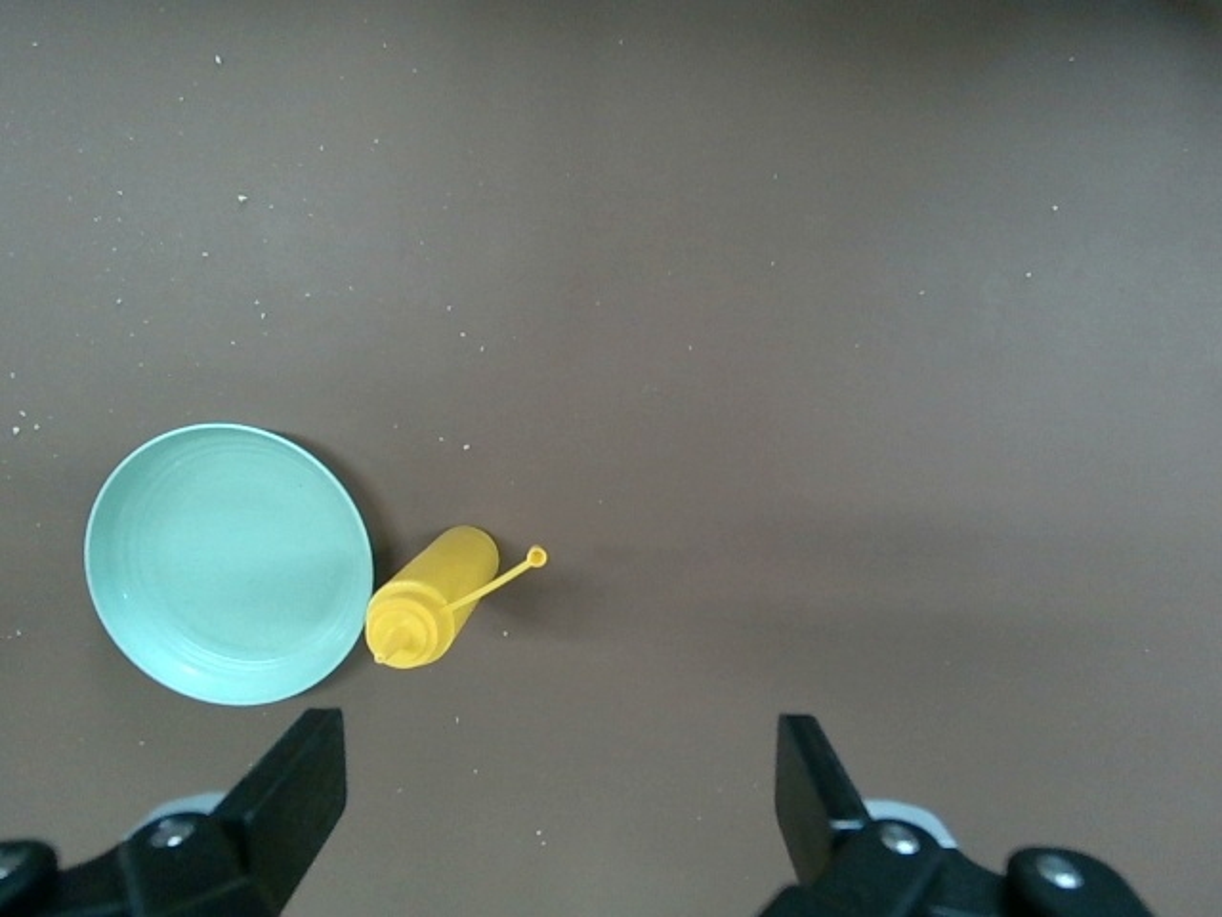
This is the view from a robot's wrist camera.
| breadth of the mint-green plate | 195mm |
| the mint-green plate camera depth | 521mm |
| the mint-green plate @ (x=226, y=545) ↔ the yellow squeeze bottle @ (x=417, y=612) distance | 226mm |
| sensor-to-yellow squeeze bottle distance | 378mm |
